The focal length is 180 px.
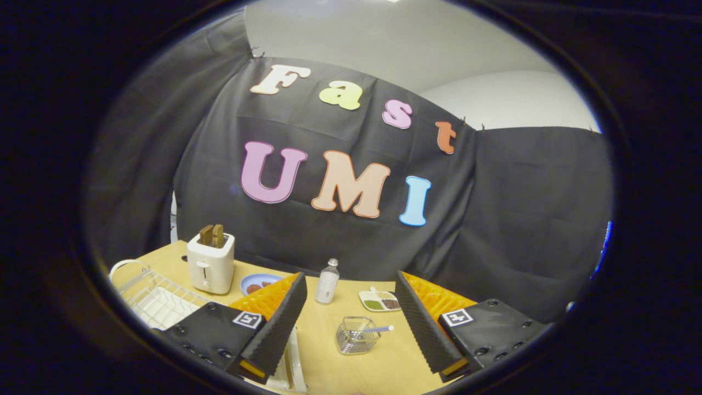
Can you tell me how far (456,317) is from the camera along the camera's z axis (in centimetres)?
6.1

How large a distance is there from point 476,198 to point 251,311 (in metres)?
1.375

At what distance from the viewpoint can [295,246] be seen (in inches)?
31.87

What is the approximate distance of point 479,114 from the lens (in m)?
1.359

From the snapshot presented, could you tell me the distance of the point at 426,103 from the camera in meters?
1.107

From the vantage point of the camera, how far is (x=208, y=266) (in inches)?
13.28

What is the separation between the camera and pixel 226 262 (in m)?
0.401

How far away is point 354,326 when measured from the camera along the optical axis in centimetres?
42.6

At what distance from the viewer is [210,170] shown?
67.7 centimetres

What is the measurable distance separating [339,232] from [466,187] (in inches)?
38.29

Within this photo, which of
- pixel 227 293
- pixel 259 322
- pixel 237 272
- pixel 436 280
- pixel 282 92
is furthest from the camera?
pixel 436 280

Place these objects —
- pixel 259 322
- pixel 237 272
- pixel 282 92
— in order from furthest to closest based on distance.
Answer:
pixel 282 92, pixel 237 272, pixel 259 322

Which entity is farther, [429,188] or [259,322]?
[429,188]

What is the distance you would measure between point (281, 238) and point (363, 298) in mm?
482

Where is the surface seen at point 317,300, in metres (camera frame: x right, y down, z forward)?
(-0.127, 0.378, 0.524)

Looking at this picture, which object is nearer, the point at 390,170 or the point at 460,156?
the point at 390,170

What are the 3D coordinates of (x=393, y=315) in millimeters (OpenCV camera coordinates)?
(140, 455, 514)

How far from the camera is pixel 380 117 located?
0.969m

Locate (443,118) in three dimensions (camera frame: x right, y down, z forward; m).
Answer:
(0.712, -0.782, 1.145)

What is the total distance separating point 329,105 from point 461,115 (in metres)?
1.650

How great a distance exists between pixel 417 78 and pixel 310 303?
3.305 meters

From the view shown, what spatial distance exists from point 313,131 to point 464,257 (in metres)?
1.252

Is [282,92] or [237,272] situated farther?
[282,92]
